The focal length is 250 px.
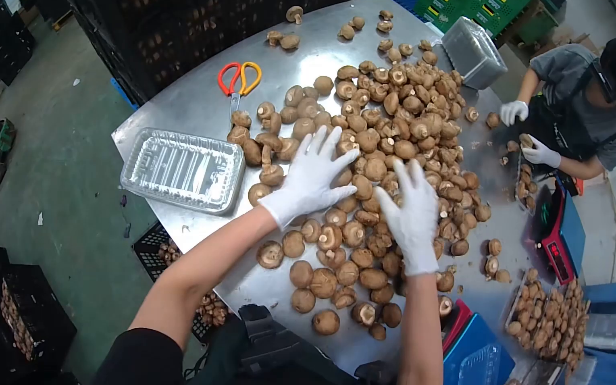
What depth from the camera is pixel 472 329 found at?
35.7cm

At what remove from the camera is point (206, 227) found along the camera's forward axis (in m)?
0.448

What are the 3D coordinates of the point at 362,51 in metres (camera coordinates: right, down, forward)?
(0.154, -0.409, 0.617)

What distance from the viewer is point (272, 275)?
44.2 cm

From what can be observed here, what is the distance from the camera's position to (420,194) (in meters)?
0.377

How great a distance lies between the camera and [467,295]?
0.481m

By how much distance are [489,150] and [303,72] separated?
642 millimetres

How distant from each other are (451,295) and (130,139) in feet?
2.728

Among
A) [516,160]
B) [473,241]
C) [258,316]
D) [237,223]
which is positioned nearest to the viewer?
[258,316]

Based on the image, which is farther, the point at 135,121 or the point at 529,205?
the point at 529,205

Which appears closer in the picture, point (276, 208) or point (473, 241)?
point (276, 208)

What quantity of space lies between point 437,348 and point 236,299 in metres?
0.359

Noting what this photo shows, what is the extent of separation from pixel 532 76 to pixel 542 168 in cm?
34.8

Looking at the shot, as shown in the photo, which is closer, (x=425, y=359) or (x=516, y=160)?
(x=425, y=359)

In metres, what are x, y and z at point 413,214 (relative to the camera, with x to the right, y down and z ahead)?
(0.164, 0.034, 0.359)

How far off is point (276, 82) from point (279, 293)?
46.7 cm

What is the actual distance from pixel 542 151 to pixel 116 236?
1.927m

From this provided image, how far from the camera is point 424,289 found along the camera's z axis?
0.318 meters

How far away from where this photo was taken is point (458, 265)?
1.645ft

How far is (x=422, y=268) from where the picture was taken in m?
0.330

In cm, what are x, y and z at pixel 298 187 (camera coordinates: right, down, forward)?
(-1.4, -0.7, 38.2)

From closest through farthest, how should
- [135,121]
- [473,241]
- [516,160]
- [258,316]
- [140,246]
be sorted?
[258,316] < [135,121] < [473,241] < [516,160] < [140,246]

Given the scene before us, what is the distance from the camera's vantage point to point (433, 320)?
29.7cm
